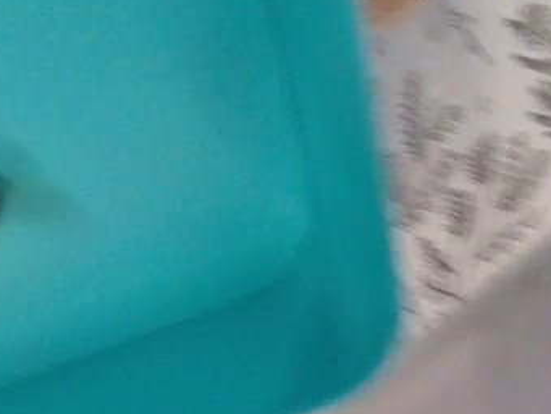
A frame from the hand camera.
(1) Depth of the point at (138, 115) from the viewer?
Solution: 176 millimeters
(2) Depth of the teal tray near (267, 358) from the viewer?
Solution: 183 millimeters
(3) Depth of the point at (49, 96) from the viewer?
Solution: 167 millimeters
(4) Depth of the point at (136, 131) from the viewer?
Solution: 177 millimeters
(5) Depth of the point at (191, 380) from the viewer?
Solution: 179 millimeters
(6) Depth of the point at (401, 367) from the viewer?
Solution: 245 millimeters
